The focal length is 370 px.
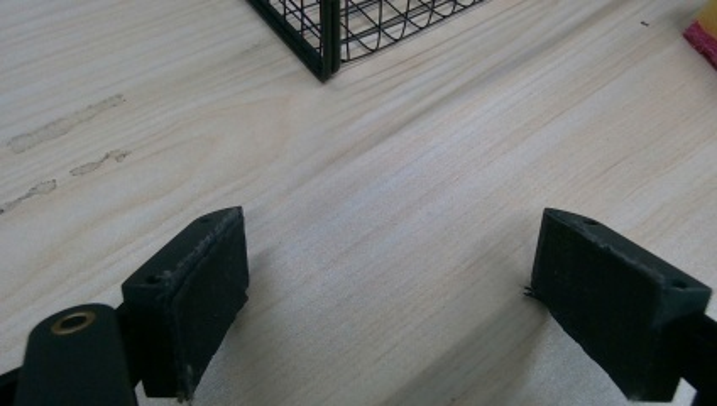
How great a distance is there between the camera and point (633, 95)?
14.8 centimetres

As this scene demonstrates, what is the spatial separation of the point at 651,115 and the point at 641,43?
1.67 inches

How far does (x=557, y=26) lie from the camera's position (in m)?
0.165

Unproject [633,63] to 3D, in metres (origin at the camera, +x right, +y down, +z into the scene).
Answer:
(0.115, -0.059, 0.153)

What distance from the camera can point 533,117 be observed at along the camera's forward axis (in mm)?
143

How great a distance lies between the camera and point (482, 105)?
14.4 cm

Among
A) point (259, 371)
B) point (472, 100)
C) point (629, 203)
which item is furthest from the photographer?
point (472, 100)

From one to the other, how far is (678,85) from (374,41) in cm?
12.6

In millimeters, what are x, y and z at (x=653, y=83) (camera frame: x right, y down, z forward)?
(119, -48, 147)

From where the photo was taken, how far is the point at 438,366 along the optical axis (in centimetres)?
10.1

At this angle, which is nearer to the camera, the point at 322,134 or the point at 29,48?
the point at 322,134

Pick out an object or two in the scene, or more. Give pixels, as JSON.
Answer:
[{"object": "sponge", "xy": [706, 34]}]

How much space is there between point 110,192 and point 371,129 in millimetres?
97

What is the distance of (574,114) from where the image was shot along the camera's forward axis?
141mm

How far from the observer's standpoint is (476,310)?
0.108 m

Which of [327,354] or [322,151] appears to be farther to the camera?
[322,151]

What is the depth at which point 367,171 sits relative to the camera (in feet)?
0.432

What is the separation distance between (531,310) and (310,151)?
0.294 feet
